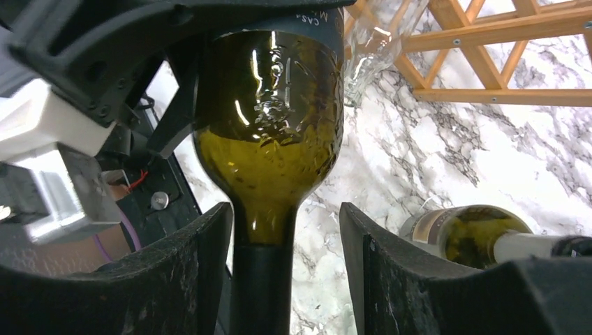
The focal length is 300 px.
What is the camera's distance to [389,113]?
0.467 meters

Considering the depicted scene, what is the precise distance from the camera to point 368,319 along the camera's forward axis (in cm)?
9.2

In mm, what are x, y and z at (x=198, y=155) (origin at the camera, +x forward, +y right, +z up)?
(142, -47, 7)

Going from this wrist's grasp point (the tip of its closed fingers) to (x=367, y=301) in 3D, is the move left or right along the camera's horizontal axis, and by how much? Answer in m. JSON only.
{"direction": "right", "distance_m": 0.026}

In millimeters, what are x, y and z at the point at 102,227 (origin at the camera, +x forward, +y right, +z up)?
(149, -97, -29)

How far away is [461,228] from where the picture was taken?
0.818ft

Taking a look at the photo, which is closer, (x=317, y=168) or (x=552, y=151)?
(x=317, y=168)

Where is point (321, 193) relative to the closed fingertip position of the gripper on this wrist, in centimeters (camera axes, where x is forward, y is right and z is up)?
(30.9, 4.1, -1.8)

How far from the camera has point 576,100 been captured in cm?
30.4

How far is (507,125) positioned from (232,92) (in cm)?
46.3

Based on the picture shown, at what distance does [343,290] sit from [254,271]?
1.108 ft

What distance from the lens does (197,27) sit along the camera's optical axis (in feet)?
0.372

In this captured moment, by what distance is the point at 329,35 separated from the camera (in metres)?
0.136

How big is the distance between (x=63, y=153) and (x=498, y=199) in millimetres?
490

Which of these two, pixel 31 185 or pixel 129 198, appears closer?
pixel 31 185

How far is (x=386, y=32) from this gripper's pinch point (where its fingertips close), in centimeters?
25.6

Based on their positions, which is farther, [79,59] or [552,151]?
[552,151]

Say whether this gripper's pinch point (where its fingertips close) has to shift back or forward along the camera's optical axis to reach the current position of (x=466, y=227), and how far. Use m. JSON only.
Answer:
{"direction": "forward", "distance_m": 0.096}

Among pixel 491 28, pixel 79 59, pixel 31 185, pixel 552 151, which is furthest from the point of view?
pixel 552 151

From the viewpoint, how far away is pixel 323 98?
0.133 metres

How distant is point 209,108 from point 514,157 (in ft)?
1.523

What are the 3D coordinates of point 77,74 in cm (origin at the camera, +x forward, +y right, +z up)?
(9.2, -6.8, 2.9)

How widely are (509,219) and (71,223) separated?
0.282 metres

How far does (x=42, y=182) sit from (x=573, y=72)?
625 millimetres

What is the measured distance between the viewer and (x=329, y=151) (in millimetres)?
136

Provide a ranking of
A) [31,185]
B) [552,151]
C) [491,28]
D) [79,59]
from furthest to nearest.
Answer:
[552,151]
[491,28]
[31,185]
[79,59]

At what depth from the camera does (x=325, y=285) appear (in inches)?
17.10
